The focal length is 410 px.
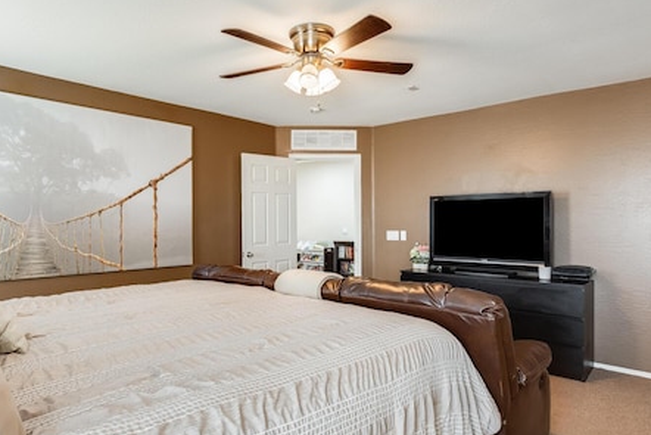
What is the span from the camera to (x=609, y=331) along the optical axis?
153 inches

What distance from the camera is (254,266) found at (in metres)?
4.77

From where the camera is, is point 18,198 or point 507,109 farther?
point 507,109

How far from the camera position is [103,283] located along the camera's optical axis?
140 inches

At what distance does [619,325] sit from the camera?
12.6ft

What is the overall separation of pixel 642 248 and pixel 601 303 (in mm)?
582

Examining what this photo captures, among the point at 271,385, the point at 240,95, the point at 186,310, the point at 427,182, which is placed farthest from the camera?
the point at 427,182

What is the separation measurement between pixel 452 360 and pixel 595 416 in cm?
196

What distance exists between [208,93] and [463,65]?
2.25 metres

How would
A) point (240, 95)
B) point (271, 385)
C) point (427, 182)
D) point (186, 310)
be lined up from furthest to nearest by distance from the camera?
point (427, 182) > point (240, 95) > point (186, 310) > point (271, 385)

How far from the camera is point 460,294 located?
6.01 feet

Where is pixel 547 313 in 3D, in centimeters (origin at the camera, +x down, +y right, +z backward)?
(83, 189, -368)

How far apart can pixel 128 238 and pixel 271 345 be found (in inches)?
112

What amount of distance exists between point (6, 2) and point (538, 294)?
172 inches

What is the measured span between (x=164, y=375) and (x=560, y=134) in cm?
422

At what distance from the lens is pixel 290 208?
16.9 feet

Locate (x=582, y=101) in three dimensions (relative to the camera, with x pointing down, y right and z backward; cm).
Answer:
(-108, 236, -403)

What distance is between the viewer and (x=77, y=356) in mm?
1314

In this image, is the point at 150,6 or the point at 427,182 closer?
the point at 150,6

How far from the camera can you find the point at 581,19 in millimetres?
2633

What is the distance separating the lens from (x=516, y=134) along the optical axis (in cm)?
437

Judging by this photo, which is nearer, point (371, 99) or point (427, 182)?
point (371, 99)

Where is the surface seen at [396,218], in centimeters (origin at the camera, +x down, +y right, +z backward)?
(2, 87, -520)
